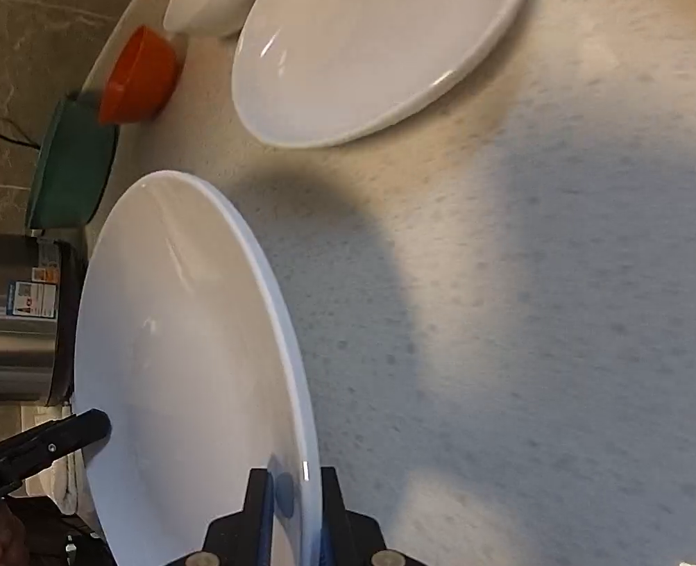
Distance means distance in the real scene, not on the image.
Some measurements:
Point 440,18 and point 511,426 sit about 15.3cm from each other.
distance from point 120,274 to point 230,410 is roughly 10.0cm
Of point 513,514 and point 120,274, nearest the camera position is point 513,514.
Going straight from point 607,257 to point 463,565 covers 10.0cm.
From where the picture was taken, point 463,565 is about 10.7cm away.
